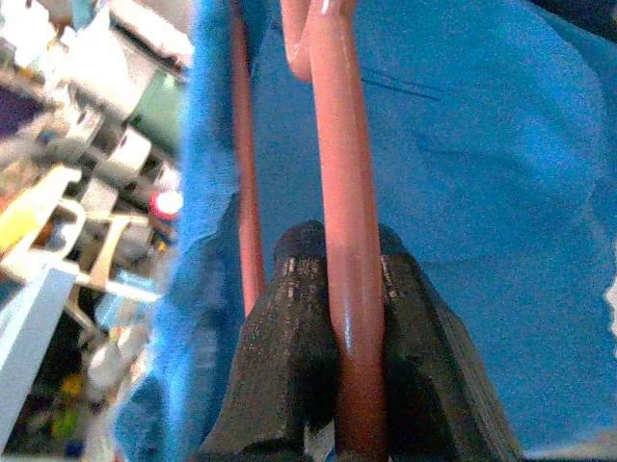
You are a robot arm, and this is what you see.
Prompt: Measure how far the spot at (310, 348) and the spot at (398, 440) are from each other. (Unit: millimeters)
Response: 20 mm

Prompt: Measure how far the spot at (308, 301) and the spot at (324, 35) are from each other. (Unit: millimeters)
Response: 47 mm

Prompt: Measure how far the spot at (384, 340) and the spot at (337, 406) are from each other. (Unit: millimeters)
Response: 13 mm

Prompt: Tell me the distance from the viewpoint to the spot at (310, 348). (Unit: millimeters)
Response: 58 mm

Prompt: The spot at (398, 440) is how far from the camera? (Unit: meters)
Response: 0.061 m

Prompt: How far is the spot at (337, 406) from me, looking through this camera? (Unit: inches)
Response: 2.5 in

